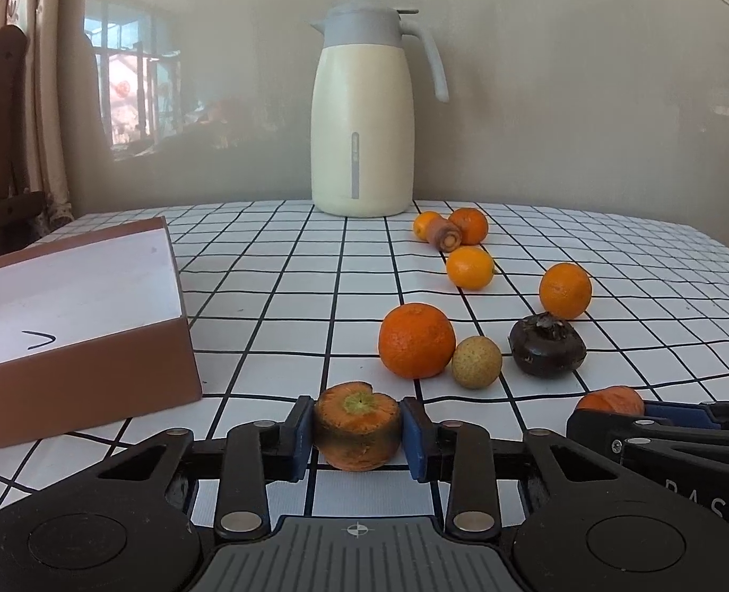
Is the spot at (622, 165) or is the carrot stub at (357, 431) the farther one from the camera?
The spot at (622, 165)
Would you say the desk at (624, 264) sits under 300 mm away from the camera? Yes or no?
No
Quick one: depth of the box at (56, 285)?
Approximately 285 mm
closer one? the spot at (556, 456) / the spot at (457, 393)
The spot at (556, 456)
